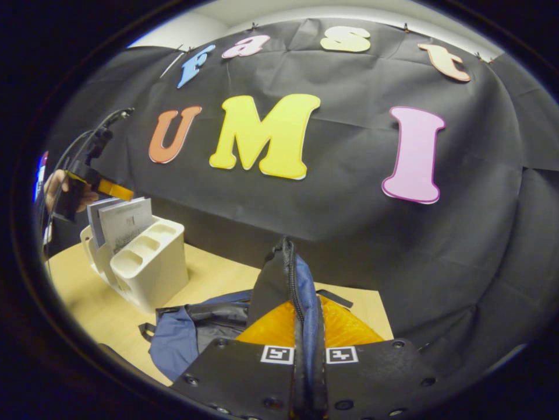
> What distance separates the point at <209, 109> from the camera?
Depth: 61.9 cm.
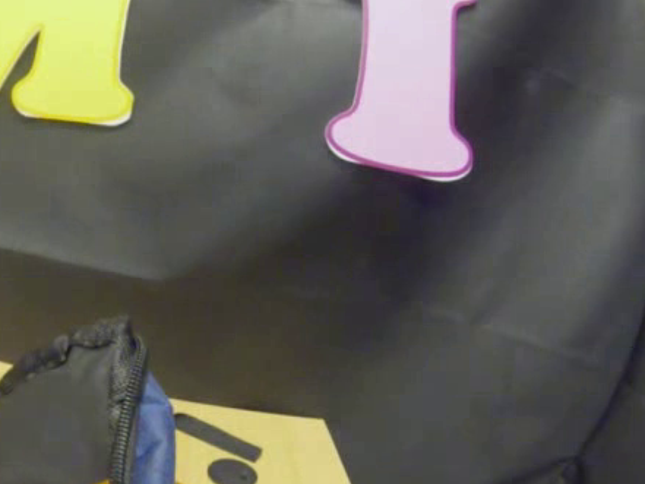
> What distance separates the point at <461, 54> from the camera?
Depth: 49.0 cm.
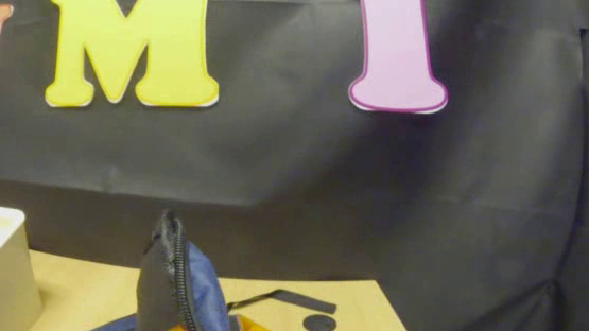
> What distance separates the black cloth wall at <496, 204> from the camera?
Depth: 56.8 cm.
